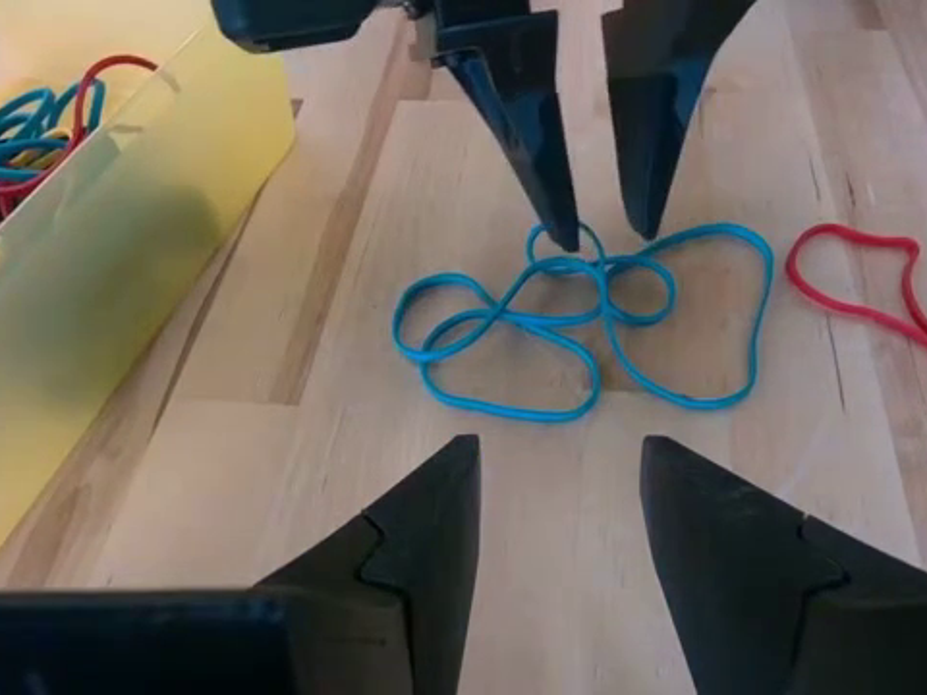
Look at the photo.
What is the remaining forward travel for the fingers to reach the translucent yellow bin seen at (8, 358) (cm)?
about 5.4 centimetres
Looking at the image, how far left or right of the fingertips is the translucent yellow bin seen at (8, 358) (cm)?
14.0 centimetres to the left
